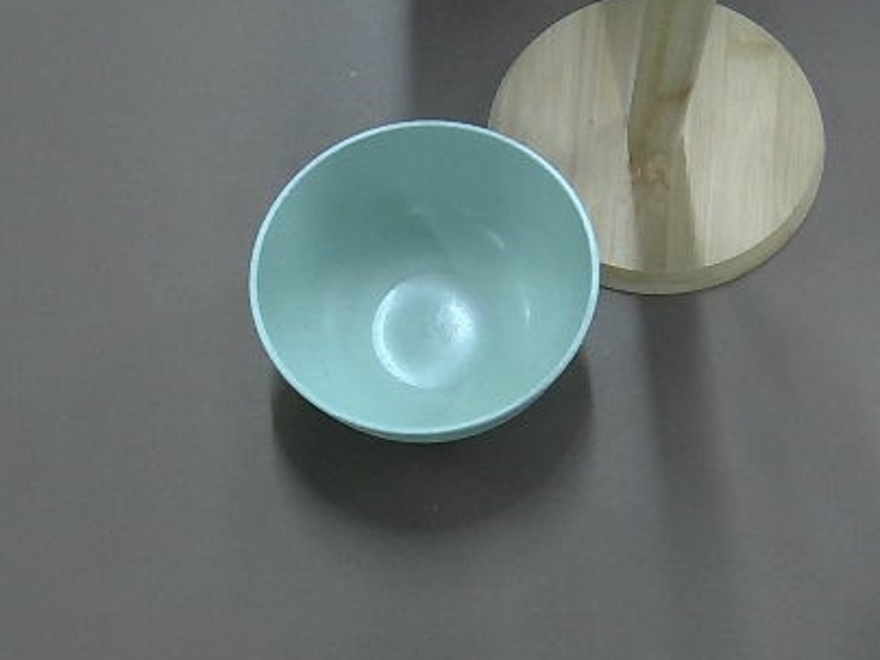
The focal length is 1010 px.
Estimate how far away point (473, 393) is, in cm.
41.3
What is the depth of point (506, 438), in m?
0.42
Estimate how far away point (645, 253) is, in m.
0.43
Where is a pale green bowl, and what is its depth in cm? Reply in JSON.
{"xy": [425, 262], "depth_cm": 43.2}
